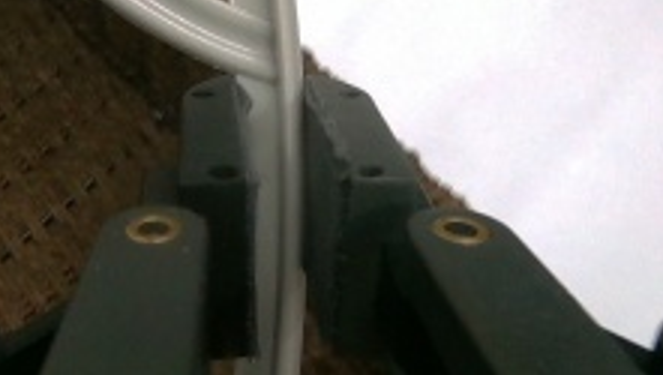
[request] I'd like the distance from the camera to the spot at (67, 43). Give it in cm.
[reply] Depth: 28.1 cm.
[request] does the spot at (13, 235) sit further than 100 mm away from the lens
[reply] Yes
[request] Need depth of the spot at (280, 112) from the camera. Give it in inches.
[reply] 4.3 in from the camera.
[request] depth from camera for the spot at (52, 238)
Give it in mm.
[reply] It's 249 mm away.
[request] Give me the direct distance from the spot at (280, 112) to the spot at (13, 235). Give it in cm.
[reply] ~18.5 cm
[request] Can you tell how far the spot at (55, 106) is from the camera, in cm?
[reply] Approximately 27.0 cm.
